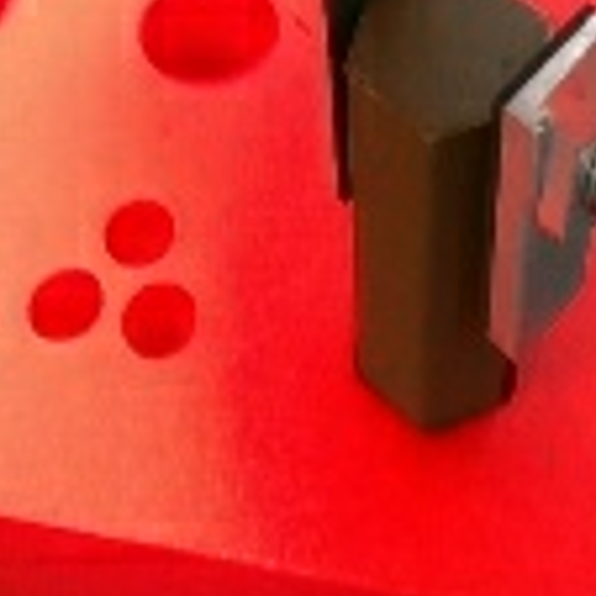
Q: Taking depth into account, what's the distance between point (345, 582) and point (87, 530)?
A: Approximately 2.0 inches.
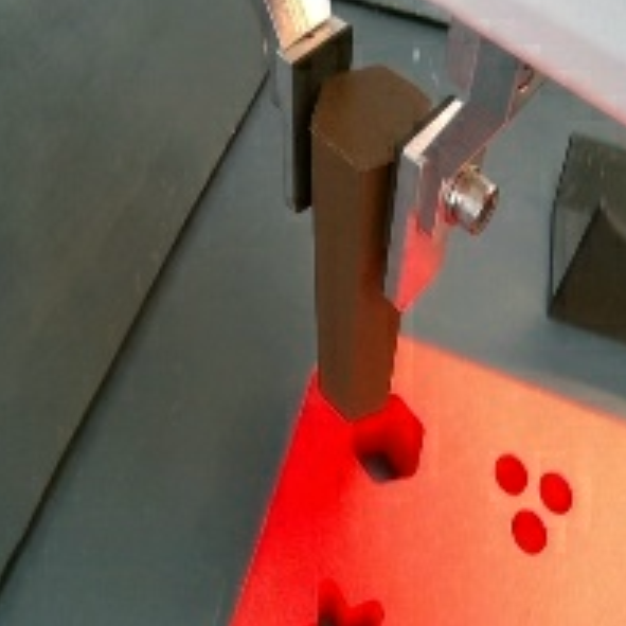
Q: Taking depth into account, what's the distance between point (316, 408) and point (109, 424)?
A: Approximately 5.0 inches.
